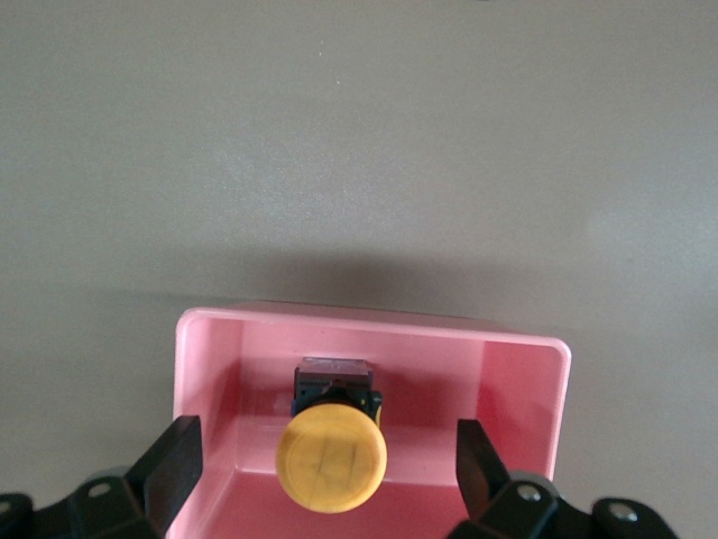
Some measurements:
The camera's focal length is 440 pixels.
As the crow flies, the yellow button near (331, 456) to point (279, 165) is 14.0 centimetres.
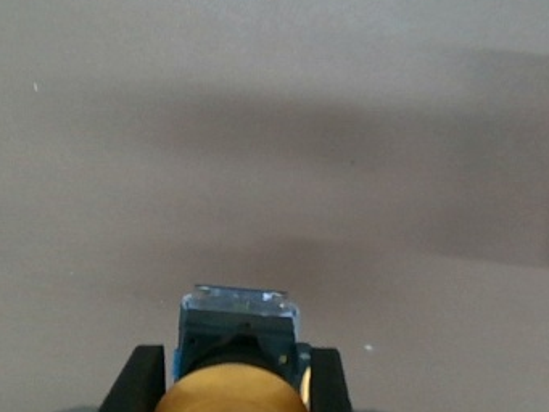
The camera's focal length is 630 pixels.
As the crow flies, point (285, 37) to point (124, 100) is 9.1 centimetres.
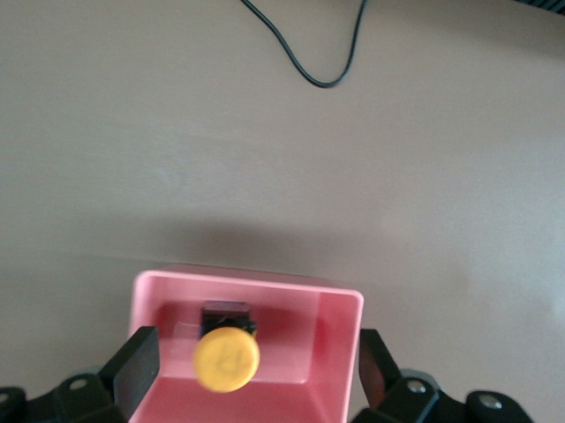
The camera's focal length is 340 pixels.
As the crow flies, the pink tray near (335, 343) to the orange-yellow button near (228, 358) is 9.1 centimetres.
